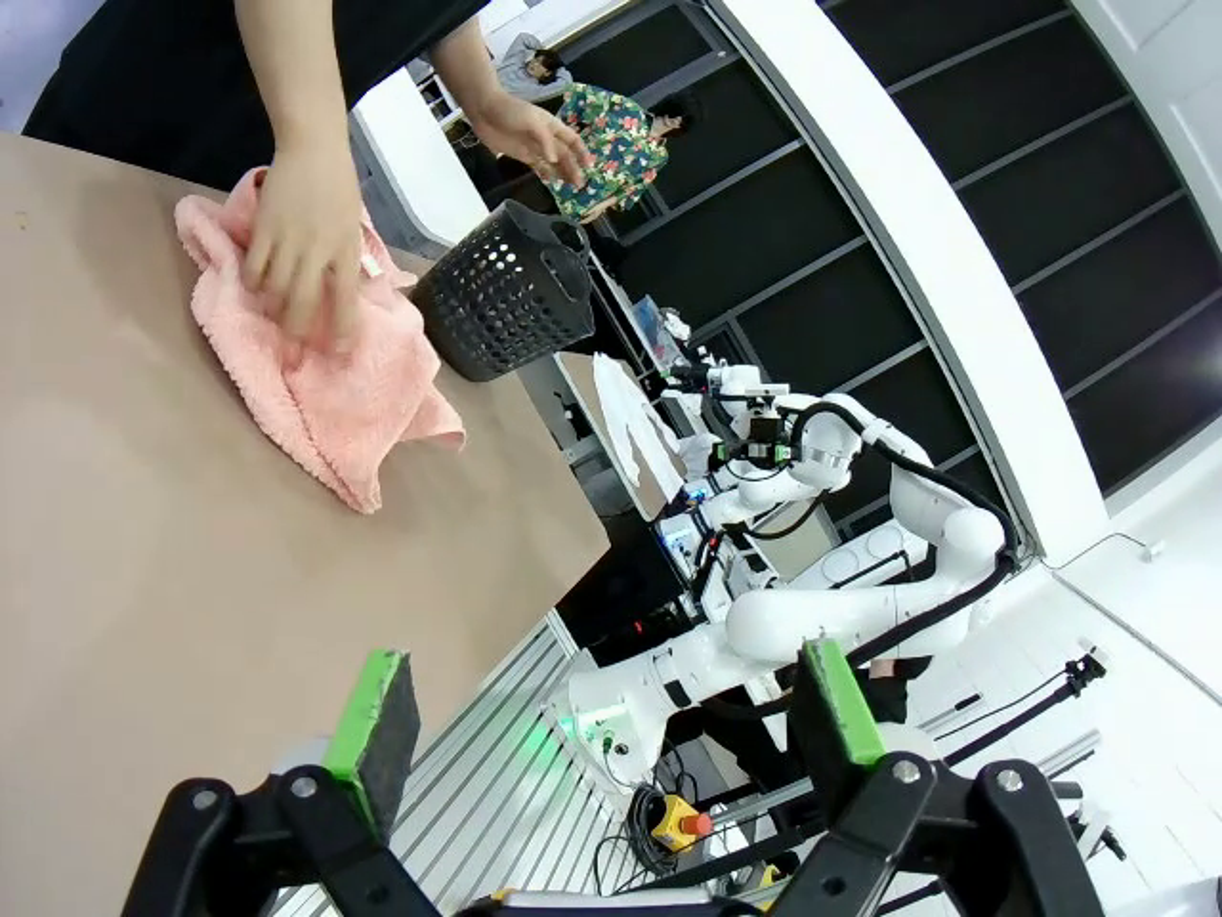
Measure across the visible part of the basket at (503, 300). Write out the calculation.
Physical size ≈ 21.1 cm
Opposite edges: (480, 225), (538, 356)
Size in the image = sqrt((538 - 480)^2 + (356 - 225)^2) = 143 px
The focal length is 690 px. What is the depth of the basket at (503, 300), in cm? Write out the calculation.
Distance = focal length * physical size / size in the image = 690 * 21.1 / 143 = 101.8 cm
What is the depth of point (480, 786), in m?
0.78
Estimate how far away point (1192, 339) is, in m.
3.72
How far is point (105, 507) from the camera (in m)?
0.35
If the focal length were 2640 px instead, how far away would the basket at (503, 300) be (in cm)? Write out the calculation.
Distance = focal length * physical size / size in the image = 2640 * 21.1 / 143 = 389.5 cm
